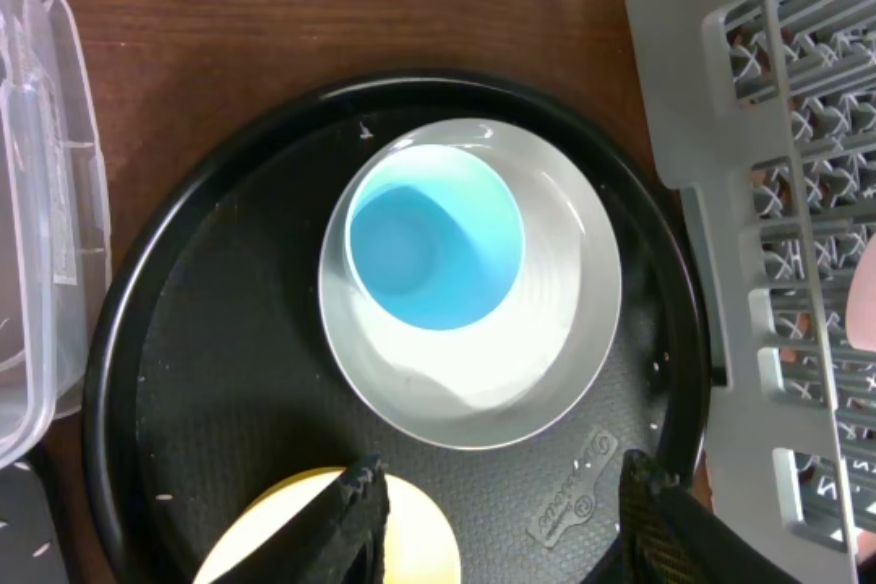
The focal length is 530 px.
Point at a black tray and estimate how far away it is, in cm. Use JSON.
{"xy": [223, 406], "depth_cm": 25.9}
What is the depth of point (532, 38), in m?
0.344
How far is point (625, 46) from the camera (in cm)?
37.8
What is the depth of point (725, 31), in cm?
32.8
